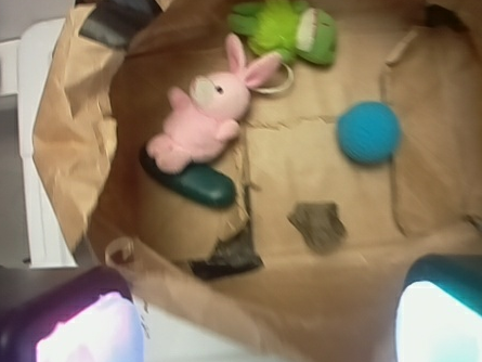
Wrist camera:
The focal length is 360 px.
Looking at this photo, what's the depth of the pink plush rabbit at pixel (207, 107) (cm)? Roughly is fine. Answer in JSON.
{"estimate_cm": 23}
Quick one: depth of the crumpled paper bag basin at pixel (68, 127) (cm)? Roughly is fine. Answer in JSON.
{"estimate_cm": 16}
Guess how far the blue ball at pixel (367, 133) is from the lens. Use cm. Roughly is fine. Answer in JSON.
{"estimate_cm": 22}
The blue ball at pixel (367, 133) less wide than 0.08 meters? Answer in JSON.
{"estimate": true}
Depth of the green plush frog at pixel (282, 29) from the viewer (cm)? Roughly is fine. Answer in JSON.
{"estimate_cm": 24}
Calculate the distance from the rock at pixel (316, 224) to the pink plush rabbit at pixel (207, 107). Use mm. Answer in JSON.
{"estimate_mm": 102}
